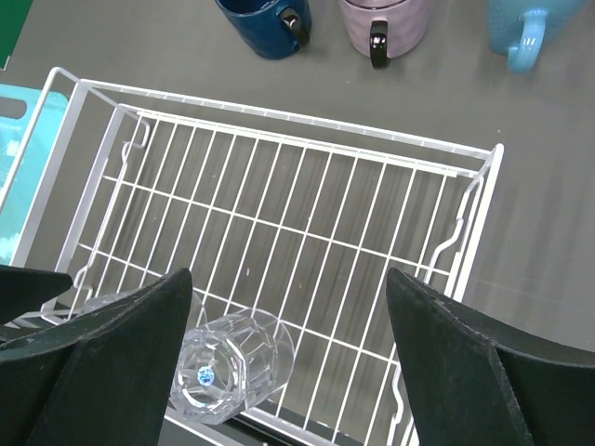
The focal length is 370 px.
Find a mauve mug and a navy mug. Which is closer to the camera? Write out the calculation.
Mauve mug: pixel (385, 28), depth ≈ 31.8 cm
Navy mug: pixel (275, 27), depth ≈ 37.3 cm
Depths: 31.8 < 37.3
Answer: mauve mug
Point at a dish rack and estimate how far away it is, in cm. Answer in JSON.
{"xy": [288, 211], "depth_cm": 39.8}
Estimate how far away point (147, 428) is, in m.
0.103
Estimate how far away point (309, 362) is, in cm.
36.6
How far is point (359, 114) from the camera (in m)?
0.393
